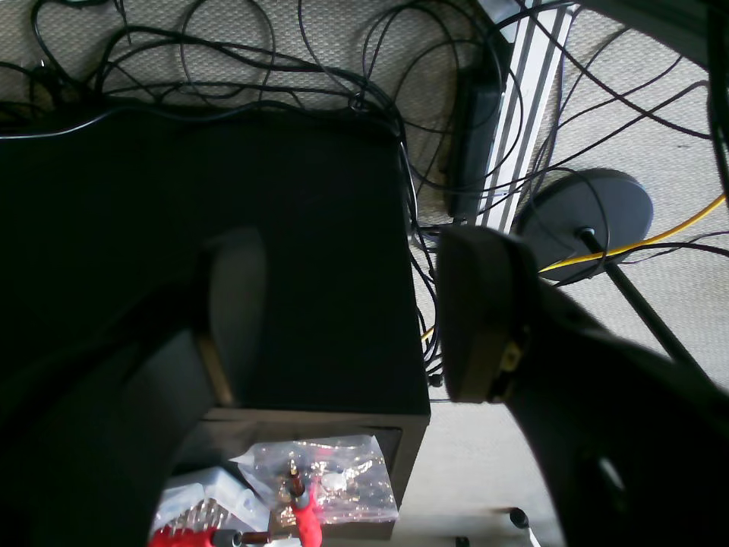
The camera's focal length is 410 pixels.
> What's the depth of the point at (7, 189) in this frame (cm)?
40.7
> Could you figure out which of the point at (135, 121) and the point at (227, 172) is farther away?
point at (135, 121)
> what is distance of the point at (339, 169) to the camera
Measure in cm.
48.3
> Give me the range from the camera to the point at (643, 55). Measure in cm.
58.5
